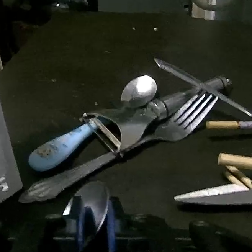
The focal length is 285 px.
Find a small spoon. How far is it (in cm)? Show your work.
Location: (139, 91)
Opposite edges: (121, 102), (155, 82)
Apparent size = √((155 − 121)² + (102 − 82)²) = 39 px
Real size ≈ 4.0 cm
Depth = focal length × real size / apparent size = 285 × 4.0 / 39 = 29.2 cm
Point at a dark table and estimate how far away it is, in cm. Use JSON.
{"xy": [129, 43], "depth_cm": 41.4}
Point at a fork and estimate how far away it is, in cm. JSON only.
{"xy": [187, 116], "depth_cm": 24.6}
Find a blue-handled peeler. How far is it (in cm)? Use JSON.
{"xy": [67, 144], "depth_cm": 21.8}
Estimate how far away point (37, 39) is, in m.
0.449
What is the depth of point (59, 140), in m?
0.221
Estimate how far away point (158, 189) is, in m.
0.194
